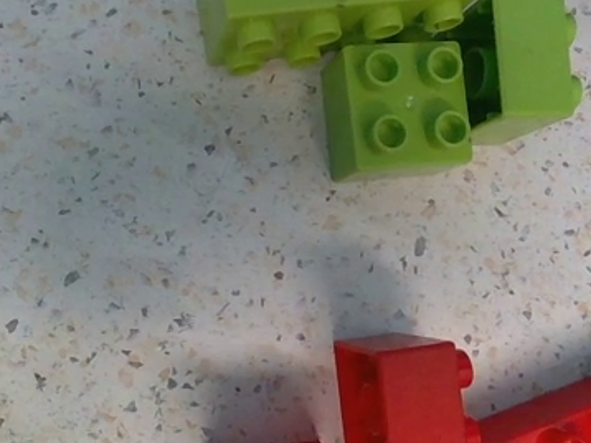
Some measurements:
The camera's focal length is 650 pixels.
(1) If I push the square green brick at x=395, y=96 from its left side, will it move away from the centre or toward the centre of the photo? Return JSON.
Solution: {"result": "away from the centre"}
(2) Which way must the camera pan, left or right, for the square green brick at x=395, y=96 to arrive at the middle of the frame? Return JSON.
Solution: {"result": "right"}
